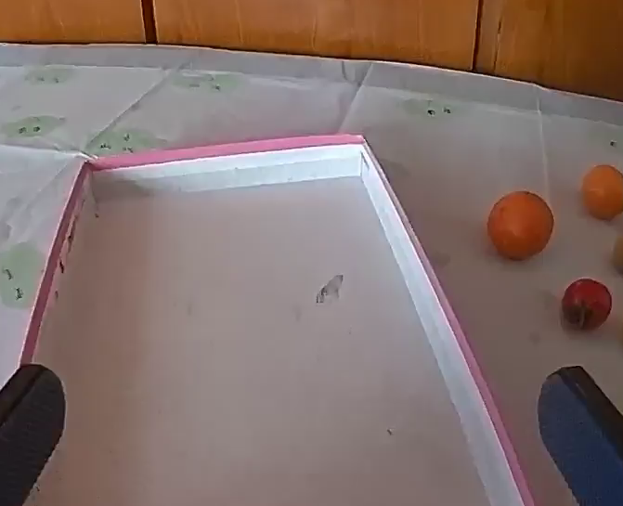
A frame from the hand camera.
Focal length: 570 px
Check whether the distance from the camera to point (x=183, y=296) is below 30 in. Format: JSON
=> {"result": true}
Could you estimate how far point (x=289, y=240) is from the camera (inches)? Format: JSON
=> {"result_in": 12.9}
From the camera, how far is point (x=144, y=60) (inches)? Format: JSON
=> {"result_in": 21.8}
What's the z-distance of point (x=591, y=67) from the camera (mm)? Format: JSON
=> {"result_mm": 509}
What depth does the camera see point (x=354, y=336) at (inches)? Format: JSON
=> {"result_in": 10.7}
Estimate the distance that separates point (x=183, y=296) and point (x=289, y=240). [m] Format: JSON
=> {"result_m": 0.071}
